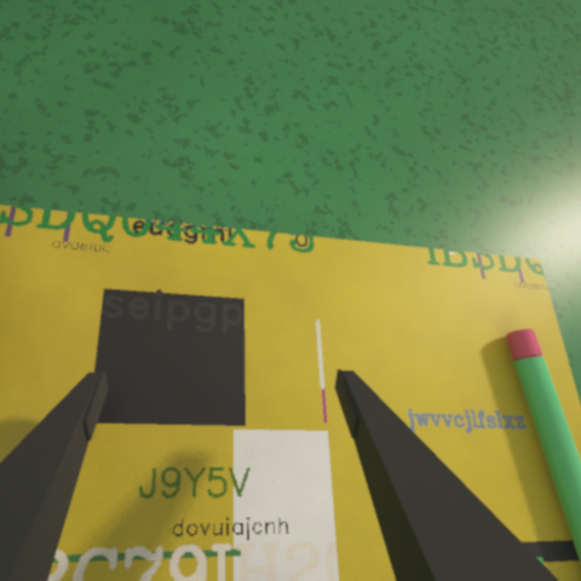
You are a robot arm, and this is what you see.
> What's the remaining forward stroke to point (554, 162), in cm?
14.1 cm
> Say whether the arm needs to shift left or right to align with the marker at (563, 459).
Right
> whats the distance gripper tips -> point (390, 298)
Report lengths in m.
0.095 m
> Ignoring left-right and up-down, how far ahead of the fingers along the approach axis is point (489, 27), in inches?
8.7 in
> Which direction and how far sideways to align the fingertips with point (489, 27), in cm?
Right: 17.8 cm
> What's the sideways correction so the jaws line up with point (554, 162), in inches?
Right: 7.6 in
